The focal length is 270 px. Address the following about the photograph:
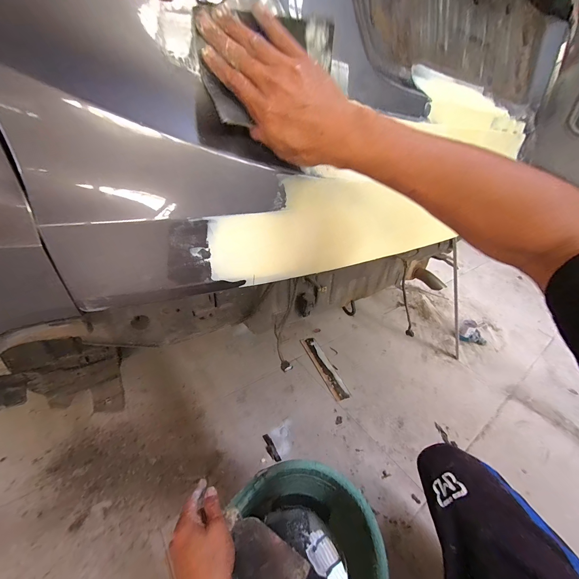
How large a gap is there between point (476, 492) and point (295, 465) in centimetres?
33.4

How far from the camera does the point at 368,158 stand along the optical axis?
259 millimetres

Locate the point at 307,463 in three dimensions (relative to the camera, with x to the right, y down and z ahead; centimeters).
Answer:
(3.8, 37.4, 57.7)

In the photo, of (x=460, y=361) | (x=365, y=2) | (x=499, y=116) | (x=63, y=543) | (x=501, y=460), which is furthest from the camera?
(x=460, y=361)

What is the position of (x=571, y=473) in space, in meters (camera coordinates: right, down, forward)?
(0.835, 0.546, 0.796)

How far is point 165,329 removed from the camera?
20.08 inches

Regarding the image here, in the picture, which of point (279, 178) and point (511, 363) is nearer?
point (279, 178)

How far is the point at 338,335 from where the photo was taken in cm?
123.8

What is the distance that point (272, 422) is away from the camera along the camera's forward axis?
2.827ft

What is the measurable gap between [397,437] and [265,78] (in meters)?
0.971

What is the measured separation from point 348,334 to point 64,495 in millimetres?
1061

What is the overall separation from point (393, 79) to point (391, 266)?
0.582 meters

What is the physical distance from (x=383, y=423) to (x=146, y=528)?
706 millimetres

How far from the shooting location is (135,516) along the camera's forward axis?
0.634 m

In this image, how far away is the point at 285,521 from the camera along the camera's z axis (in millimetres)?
585

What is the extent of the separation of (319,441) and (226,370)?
0.424 metres

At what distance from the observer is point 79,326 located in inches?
14.64

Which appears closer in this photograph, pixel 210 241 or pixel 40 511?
pixel 210 241

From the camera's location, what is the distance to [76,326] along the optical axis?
0.369 metres

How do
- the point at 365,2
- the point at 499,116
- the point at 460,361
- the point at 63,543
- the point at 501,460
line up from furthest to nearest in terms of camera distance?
the point at 460,361, the point at 501,460, the point at 63,543, the point at 499,116, the point at 365,2

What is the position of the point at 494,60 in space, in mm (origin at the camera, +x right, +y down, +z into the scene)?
(371, -413, 485)

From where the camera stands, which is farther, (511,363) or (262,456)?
(511,363)

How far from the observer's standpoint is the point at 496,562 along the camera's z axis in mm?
416
